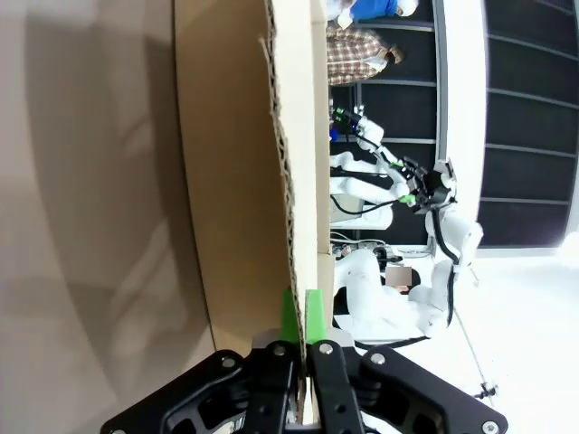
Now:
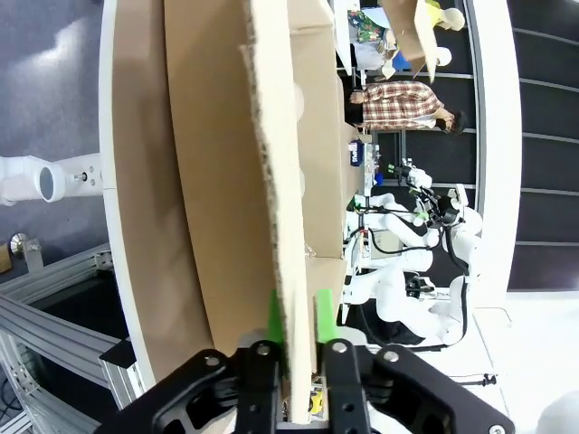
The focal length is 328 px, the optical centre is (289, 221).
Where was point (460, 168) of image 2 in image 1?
[420, 123]
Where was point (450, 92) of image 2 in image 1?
[409, 45]
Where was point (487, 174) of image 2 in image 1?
[448, 130]
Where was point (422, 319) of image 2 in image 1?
[400, 311]
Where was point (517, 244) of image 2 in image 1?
[482, 200]
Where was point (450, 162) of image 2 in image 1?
[409, 117]
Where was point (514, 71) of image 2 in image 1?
[479, 26]
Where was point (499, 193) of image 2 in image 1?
[462, 150]
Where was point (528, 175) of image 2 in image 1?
[492, 131]
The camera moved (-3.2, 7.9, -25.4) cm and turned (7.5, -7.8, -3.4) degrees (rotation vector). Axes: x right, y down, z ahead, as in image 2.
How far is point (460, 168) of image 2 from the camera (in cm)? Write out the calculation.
Match in image 1: (420, 123)
Lens distortion: too large to triangulate
Depth ≈ 444.4 cm
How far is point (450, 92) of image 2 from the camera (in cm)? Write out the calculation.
Match in image 1: (409, 45)
Lens distortion: too large to triangulate
Depth ≈ 413.8 cm
